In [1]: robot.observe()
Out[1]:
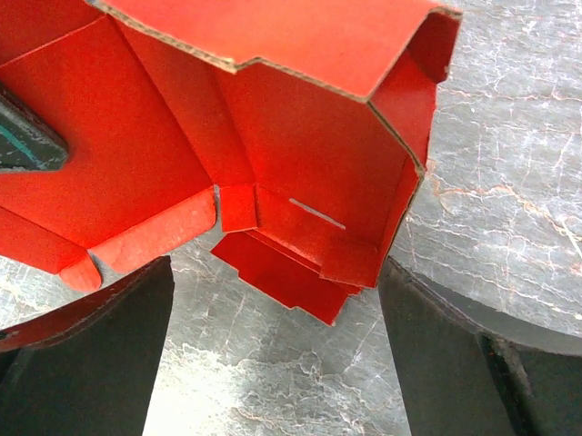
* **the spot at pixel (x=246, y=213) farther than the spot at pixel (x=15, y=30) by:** 0.098 meters.
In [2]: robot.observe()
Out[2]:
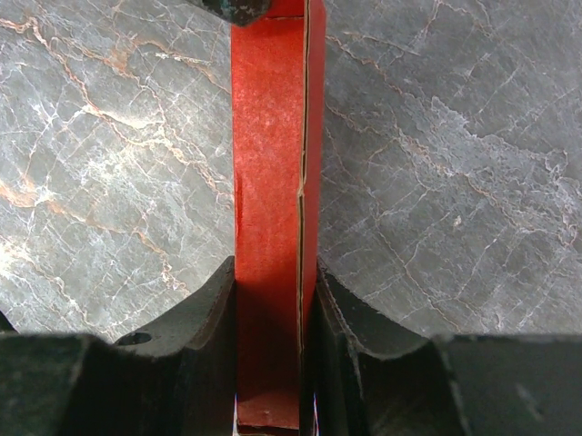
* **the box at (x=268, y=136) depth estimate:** 0.109 meters.
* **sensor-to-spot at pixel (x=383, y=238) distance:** 0.195 meters.
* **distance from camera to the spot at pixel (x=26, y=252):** 0.202 meters.
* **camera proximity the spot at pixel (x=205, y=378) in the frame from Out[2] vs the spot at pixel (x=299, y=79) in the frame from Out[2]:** The spot at pixel (x=205, y=378) in the frame from Out[2].
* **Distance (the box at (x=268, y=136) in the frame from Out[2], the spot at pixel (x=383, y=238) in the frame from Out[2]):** 0.105 meters.
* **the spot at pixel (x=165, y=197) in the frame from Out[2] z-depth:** 0.195 meters.
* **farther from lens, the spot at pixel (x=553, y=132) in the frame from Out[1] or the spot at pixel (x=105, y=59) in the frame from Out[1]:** The spot at pixel (x=553, y=132) in the frame from Out[1].
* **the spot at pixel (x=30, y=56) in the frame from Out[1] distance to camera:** 0.116 meters.
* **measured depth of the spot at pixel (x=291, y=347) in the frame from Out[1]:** 0.194 meters.
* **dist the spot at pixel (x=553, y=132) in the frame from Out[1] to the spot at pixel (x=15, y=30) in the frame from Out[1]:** 0.252 meters.
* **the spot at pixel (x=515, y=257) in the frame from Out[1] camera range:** 0.200 meters.
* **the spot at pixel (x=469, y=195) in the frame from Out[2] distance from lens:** 0.190 meters.
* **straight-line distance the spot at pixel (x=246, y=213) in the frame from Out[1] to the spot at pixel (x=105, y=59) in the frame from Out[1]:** 0.100 meters.
